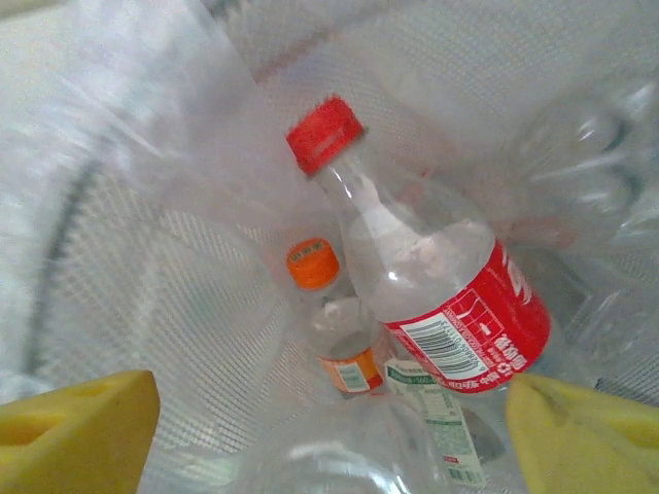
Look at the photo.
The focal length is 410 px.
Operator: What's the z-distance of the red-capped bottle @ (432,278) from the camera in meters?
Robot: I'd estimate 0.146 m.
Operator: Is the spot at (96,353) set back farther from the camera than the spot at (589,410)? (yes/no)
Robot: Yes
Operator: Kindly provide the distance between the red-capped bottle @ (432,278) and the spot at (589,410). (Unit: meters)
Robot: ~0.077 m
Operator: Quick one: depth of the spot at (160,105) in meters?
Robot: Estimated at 0.109 m.
